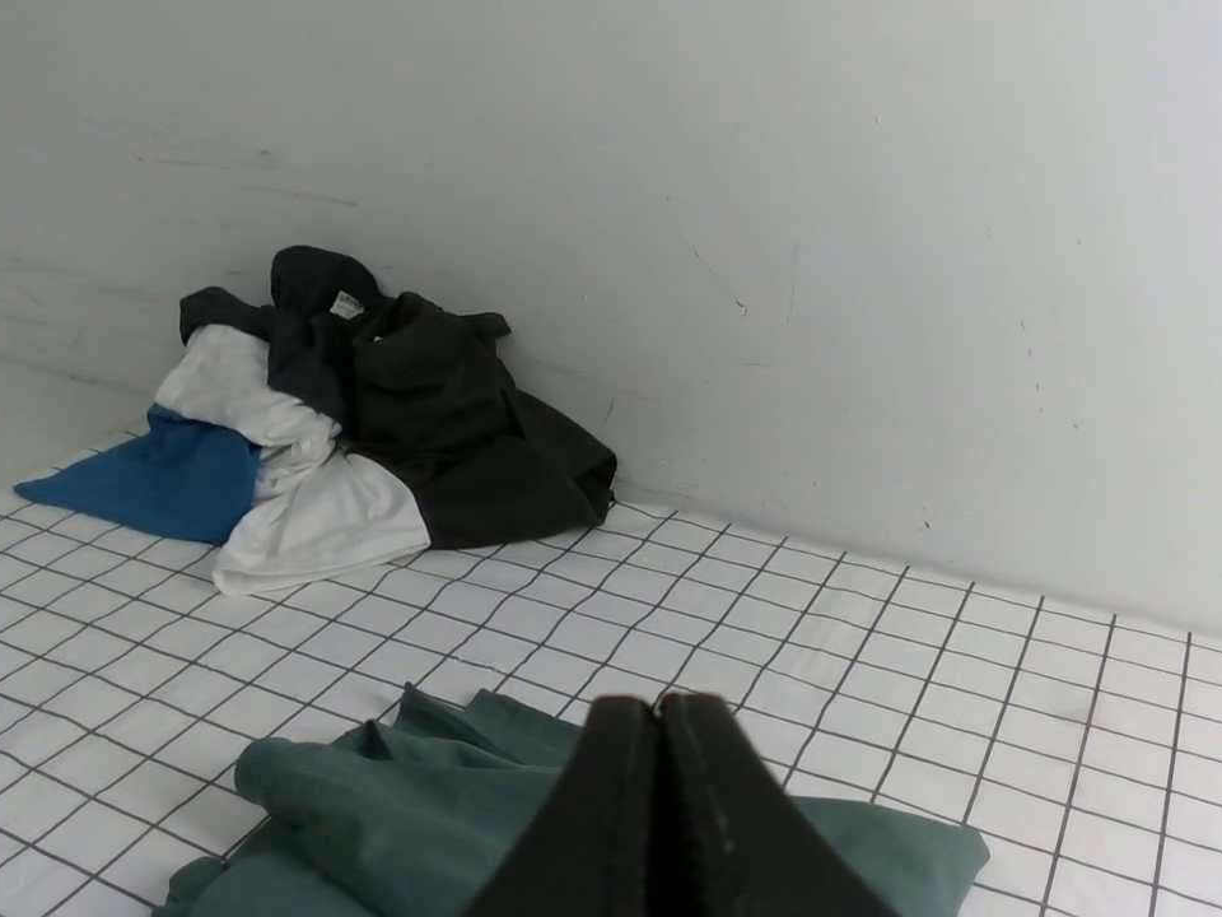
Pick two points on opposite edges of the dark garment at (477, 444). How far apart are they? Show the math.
Real span ≈ 23.9 cm
Edges: (367, 309), (550, 534)
Span in pixels = √((550 - 367)² + (534 - 309)²) = 290 px
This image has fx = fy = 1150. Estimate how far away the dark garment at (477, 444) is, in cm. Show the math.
Distance from the camera = focal length × real span / span in pixels = 1150 × 23.9 / 290 = 94.8 cm
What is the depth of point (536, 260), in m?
0.916
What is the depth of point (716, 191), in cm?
82.1
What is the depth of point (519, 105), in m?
0.863
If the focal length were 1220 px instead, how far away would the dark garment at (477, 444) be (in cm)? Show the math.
Distance from the camera = focal length × real span / span in pixels = 1220 × 23.9 / 290 = 100.5 cm
